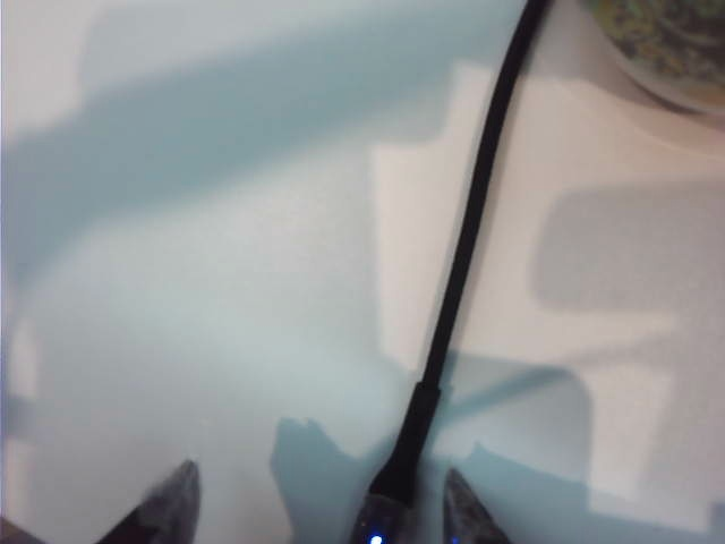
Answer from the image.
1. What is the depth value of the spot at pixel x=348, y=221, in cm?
11.3
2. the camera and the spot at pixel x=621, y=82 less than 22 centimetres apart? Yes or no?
yes
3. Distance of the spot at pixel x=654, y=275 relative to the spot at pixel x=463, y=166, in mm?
42
